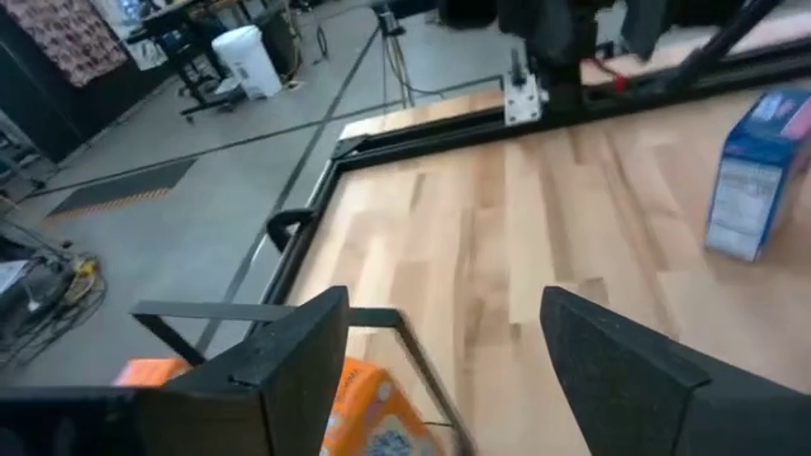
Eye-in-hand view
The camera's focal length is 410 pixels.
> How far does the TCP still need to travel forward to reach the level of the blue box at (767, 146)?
19 centimeters
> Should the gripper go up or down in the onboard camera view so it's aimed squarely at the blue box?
up
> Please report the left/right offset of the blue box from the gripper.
right 24 centimeters
